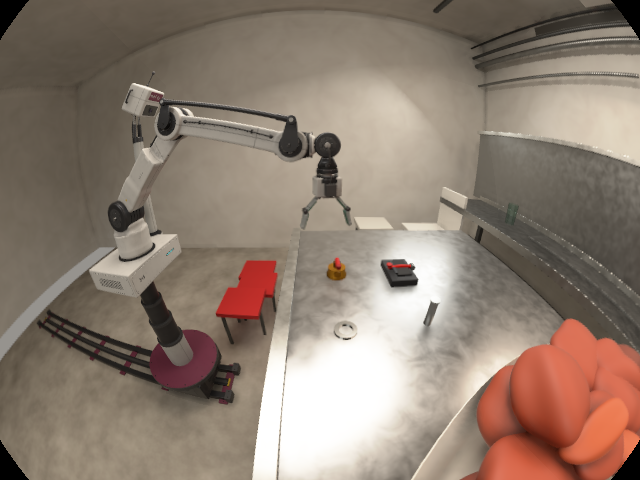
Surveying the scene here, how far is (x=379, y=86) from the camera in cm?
217.8

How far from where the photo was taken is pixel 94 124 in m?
2.01

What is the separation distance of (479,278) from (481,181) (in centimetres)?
205.0

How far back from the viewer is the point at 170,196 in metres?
2.64

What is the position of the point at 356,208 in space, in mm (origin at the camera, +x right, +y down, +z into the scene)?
(458, -395, 2812)

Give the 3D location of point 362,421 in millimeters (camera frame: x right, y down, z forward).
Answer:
(89, 378, 363)

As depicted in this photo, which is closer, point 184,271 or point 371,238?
point 371,238

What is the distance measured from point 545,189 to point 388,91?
1.99m

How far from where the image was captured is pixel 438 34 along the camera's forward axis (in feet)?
5.90

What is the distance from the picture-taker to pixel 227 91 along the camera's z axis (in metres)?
2.14

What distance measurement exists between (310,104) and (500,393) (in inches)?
108.08

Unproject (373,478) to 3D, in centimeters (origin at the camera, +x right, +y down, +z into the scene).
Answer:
(9.7, 43.4, 24.1)

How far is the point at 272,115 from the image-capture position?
1.650ft

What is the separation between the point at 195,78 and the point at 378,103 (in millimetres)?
2274

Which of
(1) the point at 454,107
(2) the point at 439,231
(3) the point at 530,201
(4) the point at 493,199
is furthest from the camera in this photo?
(1) the point at 454,107

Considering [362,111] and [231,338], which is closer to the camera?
[231,338]

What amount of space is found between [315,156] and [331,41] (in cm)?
147.0

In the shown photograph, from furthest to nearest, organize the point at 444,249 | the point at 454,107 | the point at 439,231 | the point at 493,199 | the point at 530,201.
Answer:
the point at 454,107 → the point at 493,199 → the point at 530,201 → the point at 439,231 → the point at 444,249

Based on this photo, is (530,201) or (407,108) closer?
(530,201)

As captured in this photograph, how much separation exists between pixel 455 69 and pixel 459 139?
0.99 metres

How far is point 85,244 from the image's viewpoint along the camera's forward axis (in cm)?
253.3

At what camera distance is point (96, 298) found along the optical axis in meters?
1.71

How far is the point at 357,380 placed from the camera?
1.518 ft
